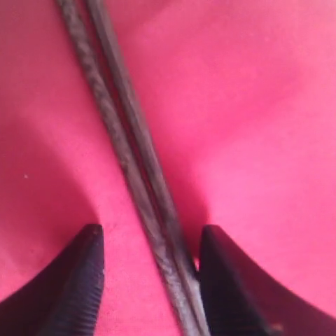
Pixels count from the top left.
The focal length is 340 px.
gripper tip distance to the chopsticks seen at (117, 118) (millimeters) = 46
